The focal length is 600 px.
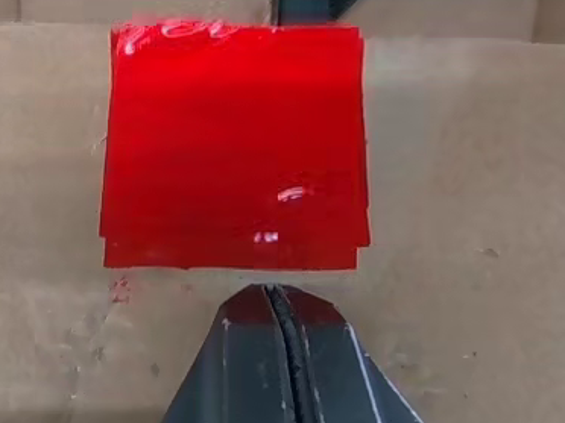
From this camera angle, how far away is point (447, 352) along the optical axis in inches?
4.00

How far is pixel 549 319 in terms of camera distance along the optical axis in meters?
0.10

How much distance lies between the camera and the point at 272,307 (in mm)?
85

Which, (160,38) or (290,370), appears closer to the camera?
(290,370)

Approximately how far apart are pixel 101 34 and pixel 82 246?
0.142 feet

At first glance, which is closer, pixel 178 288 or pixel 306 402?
pixel 306 402

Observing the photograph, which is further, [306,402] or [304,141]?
[304,141]

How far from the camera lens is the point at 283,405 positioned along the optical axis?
6.3 cm

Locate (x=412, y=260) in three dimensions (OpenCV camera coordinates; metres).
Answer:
(0.023, 0.009, 0.107)

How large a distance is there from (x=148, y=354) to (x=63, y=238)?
0.081 feet

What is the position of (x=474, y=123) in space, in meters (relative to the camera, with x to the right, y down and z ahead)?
(0.036, -0.016, 0.118)

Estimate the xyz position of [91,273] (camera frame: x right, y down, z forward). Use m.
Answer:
(-0.032, 0.010, 0.098)

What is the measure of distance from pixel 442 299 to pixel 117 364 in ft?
0.18

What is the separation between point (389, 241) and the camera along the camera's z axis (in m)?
0.11

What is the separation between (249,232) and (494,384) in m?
0.05

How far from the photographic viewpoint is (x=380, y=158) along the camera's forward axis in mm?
111

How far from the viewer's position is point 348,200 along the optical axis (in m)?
0.11

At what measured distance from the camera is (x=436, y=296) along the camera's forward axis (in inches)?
4.15

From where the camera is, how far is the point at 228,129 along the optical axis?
10.7 centimetres

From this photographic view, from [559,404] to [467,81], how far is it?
0.208ft

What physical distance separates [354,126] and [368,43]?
2.9 cm
